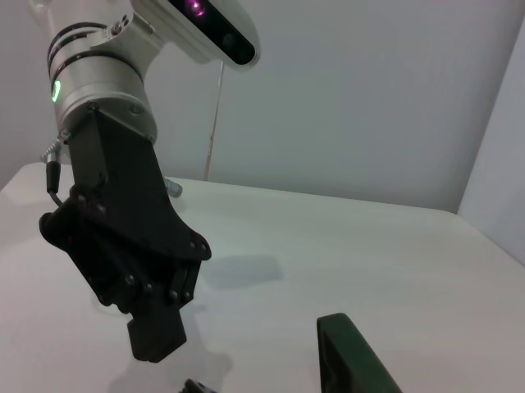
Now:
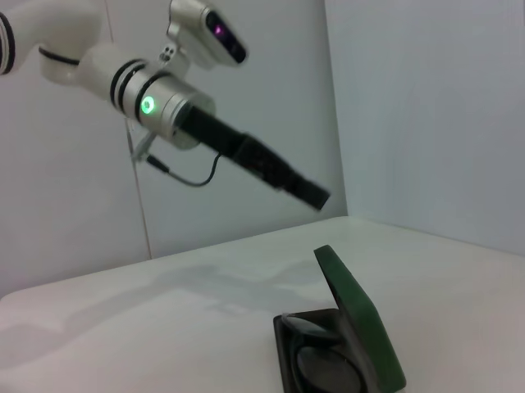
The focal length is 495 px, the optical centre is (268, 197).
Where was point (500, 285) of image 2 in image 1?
out of view
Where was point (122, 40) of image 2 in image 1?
out of view
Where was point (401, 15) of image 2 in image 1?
out of view
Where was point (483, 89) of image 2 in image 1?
out of view
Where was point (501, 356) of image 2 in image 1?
out of view
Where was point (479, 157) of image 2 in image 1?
out of view
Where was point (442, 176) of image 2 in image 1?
out of view
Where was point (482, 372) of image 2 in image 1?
out of view
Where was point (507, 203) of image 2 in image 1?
out of view
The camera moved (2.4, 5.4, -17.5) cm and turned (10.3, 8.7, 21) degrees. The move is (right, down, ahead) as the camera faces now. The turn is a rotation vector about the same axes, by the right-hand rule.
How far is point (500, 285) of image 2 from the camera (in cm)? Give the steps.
In image 1: out of view, so can't triangulate
Estimated depth ≈ 52.9 cm
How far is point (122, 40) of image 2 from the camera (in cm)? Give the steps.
In image 1: out of view, so can't triangulate
Estimated depth ≈ 73.8 cm
